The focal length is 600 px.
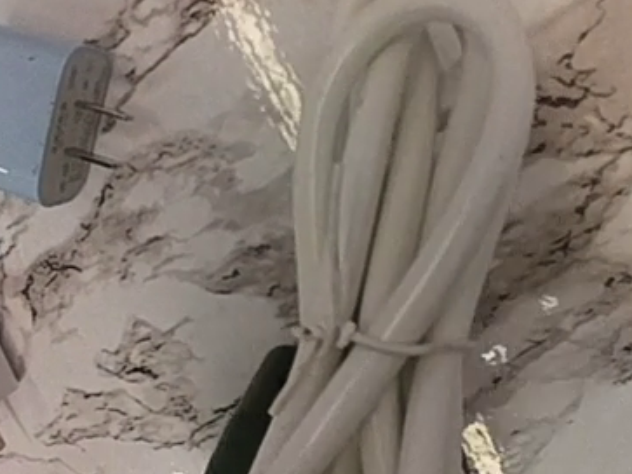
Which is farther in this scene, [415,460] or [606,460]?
[606,460]

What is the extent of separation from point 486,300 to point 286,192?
0.06 metres

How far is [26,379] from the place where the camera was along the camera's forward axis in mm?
180

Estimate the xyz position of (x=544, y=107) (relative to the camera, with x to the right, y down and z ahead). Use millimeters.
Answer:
(58, -33, 144)

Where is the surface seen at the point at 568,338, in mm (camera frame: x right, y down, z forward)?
(69, 29, 154)

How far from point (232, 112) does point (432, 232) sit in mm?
81

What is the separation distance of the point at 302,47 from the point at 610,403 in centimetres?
13.2

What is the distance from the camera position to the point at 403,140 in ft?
0.33

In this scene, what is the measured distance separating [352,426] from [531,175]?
0.09 metres

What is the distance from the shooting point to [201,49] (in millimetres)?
153

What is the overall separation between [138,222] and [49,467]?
3.80 inches

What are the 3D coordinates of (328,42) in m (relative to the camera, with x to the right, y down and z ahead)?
(0.002, -0.049, 0.148)

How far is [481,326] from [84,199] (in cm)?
11.7

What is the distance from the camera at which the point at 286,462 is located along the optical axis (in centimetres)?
8.8

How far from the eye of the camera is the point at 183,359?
0.17 meters

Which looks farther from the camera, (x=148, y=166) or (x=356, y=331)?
(x=148, y=166)

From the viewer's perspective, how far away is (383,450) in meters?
0.09

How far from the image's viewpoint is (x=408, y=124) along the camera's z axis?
3.93 inches

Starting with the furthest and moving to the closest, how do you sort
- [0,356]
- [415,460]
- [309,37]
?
1. [0,356]
2. [309,37]
3. [415,460]

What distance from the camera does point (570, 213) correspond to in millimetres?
148

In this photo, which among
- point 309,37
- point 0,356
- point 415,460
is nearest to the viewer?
point 415,460

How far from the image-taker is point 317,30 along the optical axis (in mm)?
148

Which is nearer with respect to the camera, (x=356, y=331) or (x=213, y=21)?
(x=356, y=331)
